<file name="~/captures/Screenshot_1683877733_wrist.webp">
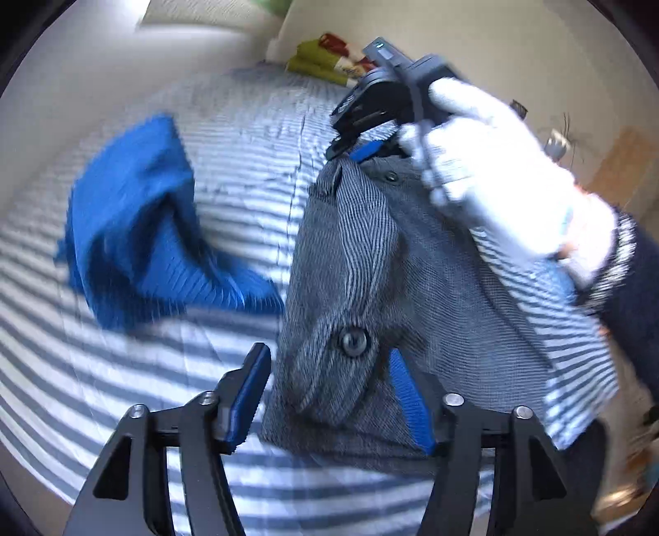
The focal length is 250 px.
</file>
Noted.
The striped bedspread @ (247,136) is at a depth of 384 mm.
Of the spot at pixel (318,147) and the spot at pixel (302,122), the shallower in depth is the spot at pixel (318,147).
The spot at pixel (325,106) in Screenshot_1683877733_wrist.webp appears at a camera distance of 638 mm.
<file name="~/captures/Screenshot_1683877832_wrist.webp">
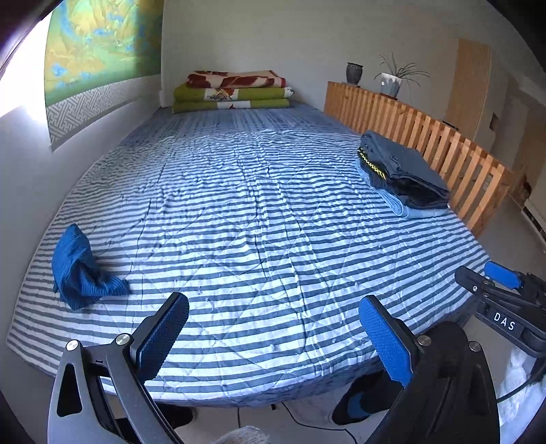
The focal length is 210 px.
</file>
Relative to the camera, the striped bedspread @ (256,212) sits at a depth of 506 mm.
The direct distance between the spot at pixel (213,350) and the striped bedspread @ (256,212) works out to 330 mm.
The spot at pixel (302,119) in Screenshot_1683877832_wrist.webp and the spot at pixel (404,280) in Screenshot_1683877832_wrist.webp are 1256 mm apart.
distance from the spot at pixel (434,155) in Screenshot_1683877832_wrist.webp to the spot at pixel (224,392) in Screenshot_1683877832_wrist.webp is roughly 1061 mm
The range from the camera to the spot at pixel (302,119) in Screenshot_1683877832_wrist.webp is 1276 mm.
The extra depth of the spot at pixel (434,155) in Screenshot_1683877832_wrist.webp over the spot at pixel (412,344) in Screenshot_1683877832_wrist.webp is 605 mm.
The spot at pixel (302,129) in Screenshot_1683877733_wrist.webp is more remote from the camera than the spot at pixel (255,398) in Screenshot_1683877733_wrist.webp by 377 mm.
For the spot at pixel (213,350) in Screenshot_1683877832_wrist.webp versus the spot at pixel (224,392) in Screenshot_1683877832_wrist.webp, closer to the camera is the spot at pixel (224,392) in Screenshot_1683877832_wrist.webp.
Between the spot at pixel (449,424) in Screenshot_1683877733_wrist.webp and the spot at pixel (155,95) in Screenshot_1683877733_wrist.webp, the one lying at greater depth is the spot at pixel (155,95) in Screenshot_1683877733_wrist.webp.
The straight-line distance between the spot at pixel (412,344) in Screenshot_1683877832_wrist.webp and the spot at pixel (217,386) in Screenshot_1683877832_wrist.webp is 266 mm.
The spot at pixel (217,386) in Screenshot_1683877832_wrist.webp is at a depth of 228 mm.
